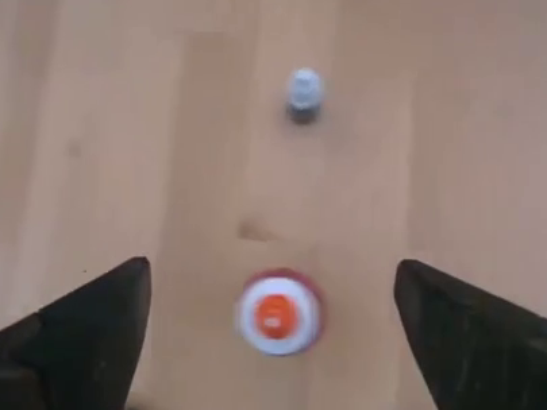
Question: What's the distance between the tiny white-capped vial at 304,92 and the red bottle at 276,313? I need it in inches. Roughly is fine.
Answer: Close to 5 inches.

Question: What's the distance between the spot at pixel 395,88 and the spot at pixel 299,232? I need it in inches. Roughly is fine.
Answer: Close to 4 inches.

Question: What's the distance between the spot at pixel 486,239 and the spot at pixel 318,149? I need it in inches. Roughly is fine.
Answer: Close to 4 inches.

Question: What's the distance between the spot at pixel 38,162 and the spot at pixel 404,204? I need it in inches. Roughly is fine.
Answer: Close to 9 inches.

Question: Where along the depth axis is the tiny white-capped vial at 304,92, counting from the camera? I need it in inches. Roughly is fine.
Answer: That's 9 inches.

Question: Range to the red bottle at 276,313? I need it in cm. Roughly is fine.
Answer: Estimated at 15 centimeters.

